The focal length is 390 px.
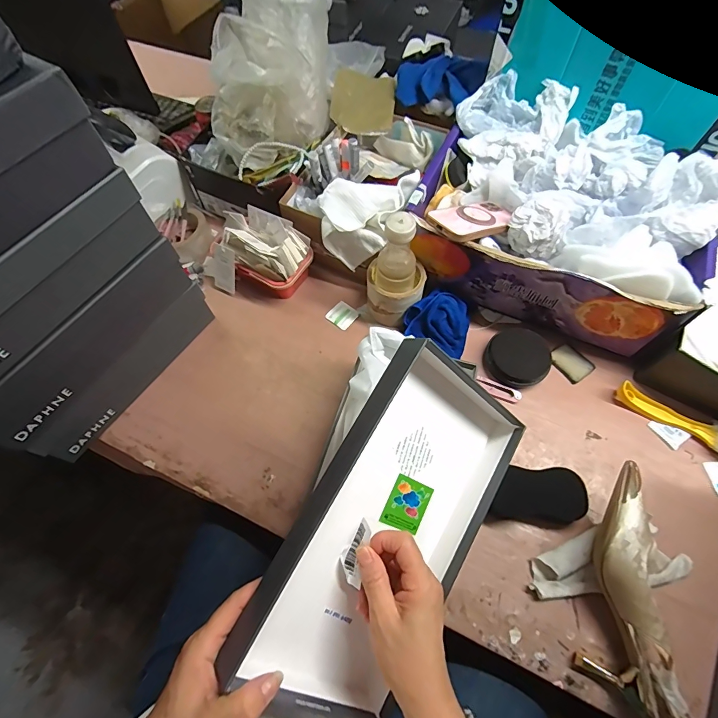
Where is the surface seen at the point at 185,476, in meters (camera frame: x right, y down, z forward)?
(-0.241, 0.163, 0.540)

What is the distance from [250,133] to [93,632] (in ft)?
4.159

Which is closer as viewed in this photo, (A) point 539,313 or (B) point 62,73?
(B) point 62,73

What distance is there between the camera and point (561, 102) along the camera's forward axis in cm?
58.7

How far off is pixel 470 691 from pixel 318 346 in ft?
1.602

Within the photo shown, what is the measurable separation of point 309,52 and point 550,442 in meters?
0.695

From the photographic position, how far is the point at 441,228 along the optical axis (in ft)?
1.747

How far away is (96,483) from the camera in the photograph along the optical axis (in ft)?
3.746

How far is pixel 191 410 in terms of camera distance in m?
0.587

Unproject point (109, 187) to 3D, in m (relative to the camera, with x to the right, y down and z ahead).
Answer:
(-0.263, -0.181, 0.410)

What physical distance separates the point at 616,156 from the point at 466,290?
0.858 ft

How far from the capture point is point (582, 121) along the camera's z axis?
0.606 meters

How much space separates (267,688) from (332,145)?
2.259 ft

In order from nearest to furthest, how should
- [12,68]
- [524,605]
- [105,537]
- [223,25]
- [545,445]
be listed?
[12,68]
[524,605]
[545,445]
[223,25]
[105,537]

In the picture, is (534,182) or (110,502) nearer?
(534,182)

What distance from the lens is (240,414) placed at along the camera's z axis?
579 millimetres

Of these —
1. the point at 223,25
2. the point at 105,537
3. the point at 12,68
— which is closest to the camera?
the point at 12,68

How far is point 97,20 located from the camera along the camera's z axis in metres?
0.701

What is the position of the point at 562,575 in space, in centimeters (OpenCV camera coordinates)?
(24.1, 25.8, 46.2)

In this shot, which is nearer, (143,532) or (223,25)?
(223,25)

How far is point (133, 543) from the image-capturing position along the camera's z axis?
1.106m

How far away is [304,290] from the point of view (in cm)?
68.3

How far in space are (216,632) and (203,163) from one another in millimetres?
716
